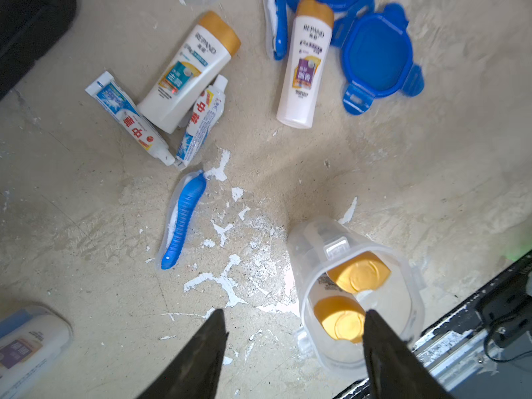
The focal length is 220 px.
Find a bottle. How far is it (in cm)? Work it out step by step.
Pixel: (315, 15)
Edge pixels: (288, 60), (323, 67)
Size in the image = √((323 - 288)² + (67 - 60)²) = 36 px
True size ≈ 3.7 cm
Distance = focal length × true size / size in the image = 220 × 3.7 / 36 = 22.6 cm
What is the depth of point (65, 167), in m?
0.235
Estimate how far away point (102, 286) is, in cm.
24.9
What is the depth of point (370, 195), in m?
0.279
